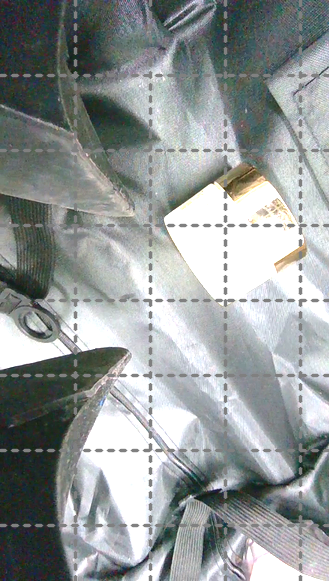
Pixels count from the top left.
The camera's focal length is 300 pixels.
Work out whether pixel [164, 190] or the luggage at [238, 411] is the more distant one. the luggage at [238, 411]
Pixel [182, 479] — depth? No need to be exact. approx. 22 cm
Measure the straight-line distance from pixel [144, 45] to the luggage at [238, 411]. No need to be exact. approx. 21 cm
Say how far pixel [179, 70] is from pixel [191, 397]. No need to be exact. approx. 19 cm
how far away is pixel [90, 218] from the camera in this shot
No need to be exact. approx. 16 cm
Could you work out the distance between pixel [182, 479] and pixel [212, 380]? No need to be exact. approx. 10 cm
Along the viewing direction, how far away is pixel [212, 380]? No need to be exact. approx. 19 cm
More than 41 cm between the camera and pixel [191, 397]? no
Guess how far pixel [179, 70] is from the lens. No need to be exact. approx. 15 cm
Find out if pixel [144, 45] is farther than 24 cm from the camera no
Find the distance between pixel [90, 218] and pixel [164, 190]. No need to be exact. approx. 4 cm
